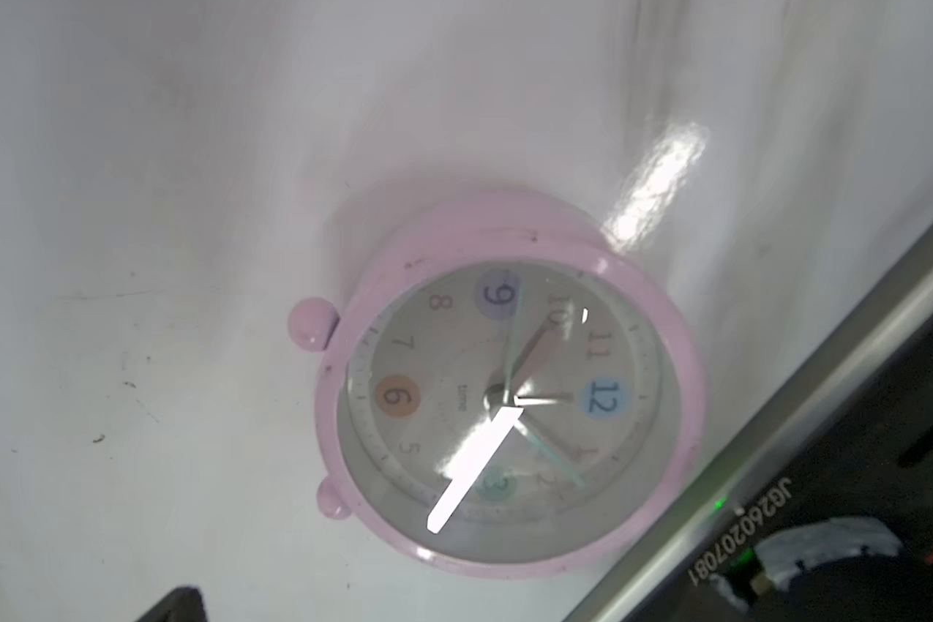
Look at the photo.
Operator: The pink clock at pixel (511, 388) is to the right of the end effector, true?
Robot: yes
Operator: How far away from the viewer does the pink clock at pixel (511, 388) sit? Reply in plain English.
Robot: Its depth is about 5 inches.
